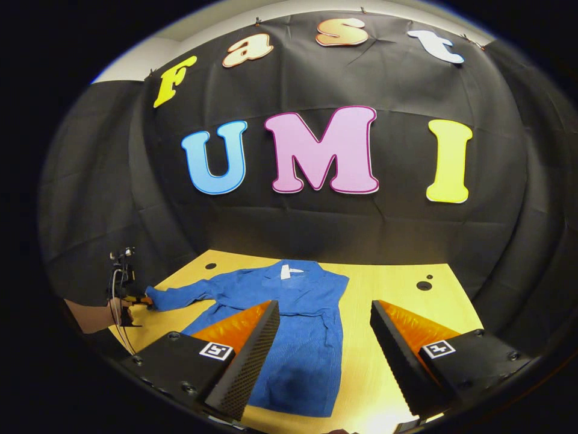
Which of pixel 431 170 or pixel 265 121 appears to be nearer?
pixel 431 170

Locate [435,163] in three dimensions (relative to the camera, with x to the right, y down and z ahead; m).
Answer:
(0.433, -0.194, 0.440)

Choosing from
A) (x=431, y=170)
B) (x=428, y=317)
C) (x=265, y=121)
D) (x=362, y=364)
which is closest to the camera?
(x=362, y=364)

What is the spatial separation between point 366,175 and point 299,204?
0.825 feet

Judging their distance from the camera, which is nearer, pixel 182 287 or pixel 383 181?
pixel 383 181

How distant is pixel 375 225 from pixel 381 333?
0.562 metres

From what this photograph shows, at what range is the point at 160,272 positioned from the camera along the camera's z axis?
0.955 meters

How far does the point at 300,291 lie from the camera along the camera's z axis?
22.24 inches

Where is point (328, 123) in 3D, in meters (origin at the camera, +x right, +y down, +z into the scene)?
(0.107, -0.321, 0.509)

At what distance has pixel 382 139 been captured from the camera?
1.561 feet

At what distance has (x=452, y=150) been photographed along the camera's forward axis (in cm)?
39.8

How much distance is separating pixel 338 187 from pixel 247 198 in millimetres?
348

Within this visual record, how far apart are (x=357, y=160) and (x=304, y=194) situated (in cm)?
21.8

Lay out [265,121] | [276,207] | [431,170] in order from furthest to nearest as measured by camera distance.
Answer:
[276,207] → [265,121] → [431,170]

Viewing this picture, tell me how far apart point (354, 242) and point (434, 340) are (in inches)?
24.65

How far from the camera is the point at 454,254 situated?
20.80 inches

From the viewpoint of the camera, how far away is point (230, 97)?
1.868 ft

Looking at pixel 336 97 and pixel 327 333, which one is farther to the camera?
pixel 336 97

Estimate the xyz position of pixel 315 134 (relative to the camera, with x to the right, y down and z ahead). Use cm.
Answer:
(7.2, -28.6, 54.0)

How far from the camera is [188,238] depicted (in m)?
0.990

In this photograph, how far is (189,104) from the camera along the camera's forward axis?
0.629m

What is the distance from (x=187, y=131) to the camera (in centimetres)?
68.2

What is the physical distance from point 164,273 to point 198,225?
18.64 inches
